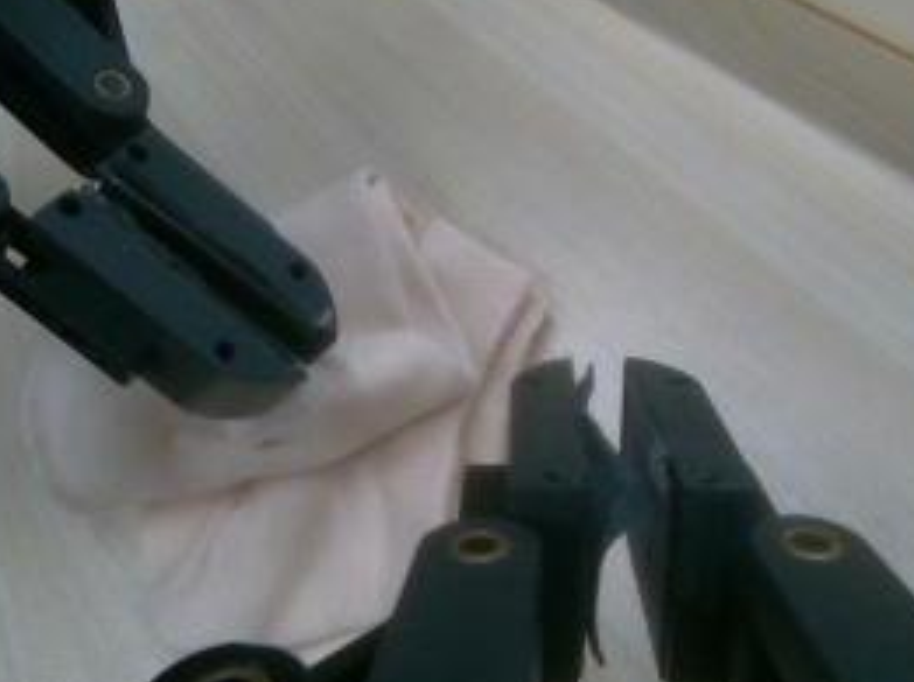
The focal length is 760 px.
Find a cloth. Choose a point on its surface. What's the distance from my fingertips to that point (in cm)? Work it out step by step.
Where the fingertips would meet: at (587, 415), depth ≈ 11.2 cm
Cloth: at (288, 501), depth ≈ 16.0 cm
Forward = object depth - fingertip depth = 16.0 - 11.2 = 4.8 cm
Right of the fingertips ≈ -5.9 cm
Down from the fingertips ≈ 2.1 cm
Straight-line distance = sqrt(forward^2 + right^2 + down^2) = sqrt(4.8^2 + (-5.9)^2 + 2.1^2) = 7.9 cm
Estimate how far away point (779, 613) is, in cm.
6.0
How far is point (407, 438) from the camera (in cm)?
16.0
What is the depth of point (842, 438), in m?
0.143
